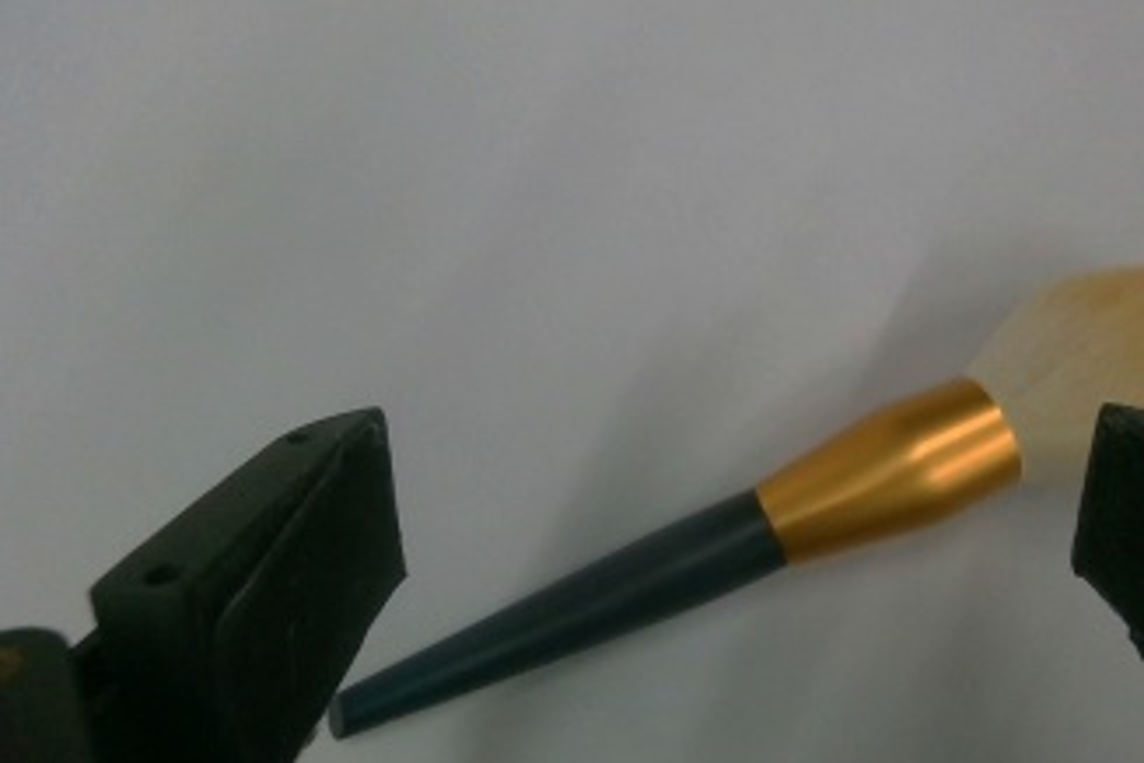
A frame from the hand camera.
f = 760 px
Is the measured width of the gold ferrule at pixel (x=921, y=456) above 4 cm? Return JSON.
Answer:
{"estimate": false}
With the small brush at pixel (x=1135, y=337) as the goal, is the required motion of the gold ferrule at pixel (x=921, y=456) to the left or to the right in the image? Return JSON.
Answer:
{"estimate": "right"}
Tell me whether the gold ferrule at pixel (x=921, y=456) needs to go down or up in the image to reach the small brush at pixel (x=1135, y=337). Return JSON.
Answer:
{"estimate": "up"}
